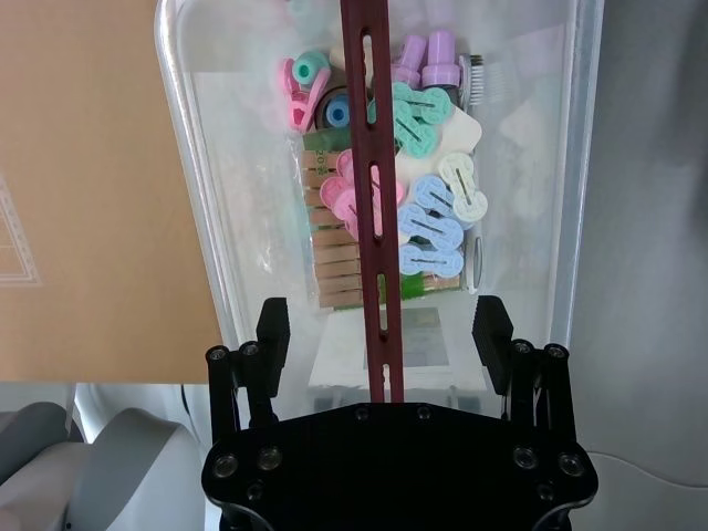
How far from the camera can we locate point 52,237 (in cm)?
45.7

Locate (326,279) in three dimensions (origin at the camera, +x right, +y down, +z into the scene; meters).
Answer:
(-0.021, 0.011, 0.375)

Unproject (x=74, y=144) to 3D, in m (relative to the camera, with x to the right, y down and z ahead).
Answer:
(-0.269, -0.118, 0.417)

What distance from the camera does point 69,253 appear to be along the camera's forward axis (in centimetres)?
46.3

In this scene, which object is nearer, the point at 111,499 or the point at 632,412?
the point at 111,499

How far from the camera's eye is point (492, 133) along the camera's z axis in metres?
0.351

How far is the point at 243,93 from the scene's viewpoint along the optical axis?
1.213 ft

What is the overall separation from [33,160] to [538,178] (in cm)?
47.8

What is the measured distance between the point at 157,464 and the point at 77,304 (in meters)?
0.214

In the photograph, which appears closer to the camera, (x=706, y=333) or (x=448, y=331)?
(x=448, y=331)

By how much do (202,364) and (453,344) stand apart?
0.996 ft

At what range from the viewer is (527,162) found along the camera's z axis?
0.357 m

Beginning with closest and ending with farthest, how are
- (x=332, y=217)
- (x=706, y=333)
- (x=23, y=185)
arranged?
1. (x=332, y=217)
2. (x=23, y=185)
3. (x=706, y=333)

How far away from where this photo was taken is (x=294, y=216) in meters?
0.410

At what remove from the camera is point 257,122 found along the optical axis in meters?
0.380

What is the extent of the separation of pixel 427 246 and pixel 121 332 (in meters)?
0.367

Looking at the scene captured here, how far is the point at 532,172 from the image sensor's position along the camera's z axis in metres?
0.359
